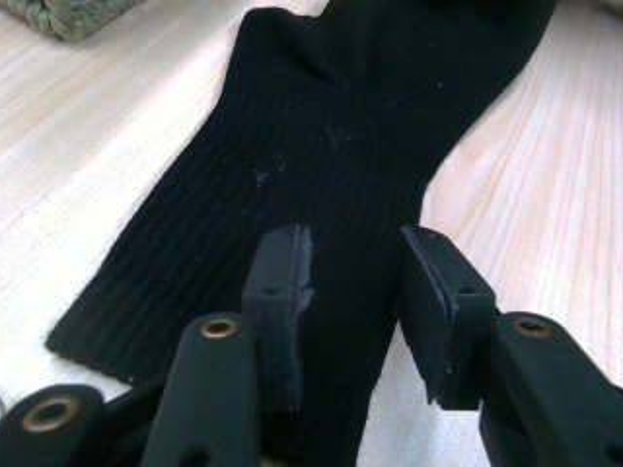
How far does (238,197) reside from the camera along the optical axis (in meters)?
0.117

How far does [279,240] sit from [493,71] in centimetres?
14.4

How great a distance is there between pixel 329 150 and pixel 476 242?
57 mm

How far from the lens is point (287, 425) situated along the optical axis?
0.270 ft

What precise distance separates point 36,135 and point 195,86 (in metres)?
0.049

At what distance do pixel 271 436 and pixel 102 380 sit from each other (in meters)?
0.041

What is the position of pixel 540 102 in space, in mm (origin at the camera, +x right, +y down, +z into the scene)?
(102, -59, 187)

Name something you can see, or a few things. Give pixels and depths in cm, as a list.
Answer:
- ribbed fabric [337, 146]: 13.4 cm

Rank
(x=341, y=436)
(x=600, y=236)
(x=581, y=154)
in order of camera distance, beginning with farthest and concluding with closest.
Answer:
(x=581, y=154), (x=600, y=236), (x=341, y=436)

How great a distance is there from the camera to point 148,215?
0.111 m

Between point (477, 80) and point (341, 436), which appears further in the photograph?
point (477, 80)

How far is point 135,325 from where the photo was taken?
97 millimetres

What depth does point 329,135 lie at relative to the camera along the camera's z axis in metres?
0.136

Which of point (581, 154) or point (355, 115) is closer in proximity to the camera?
point (355, 115)

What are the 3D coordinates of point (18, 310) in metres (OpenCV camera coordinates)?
(-0.066, 0.017, 0.094)

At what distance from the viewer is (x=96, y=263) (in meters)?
0.103

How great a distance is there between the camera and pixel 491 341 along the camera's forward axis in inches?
2.68

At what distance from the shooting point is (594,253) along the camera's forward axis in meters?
0.152
